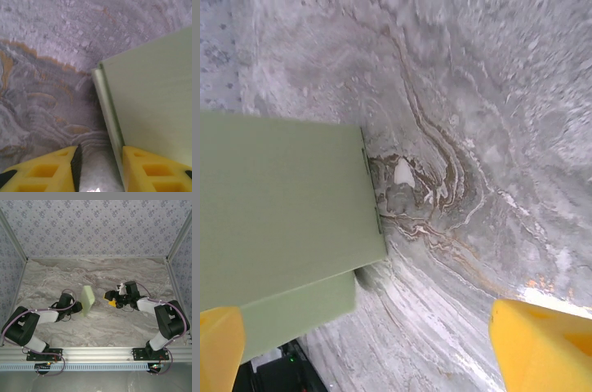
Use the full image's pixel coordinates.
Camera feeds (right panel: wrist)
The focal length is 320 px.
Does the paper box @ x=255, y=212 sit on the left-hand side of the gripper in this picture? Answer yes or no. Yes
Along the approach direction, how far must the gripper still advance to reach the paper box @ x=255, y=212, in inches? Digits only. 3.2
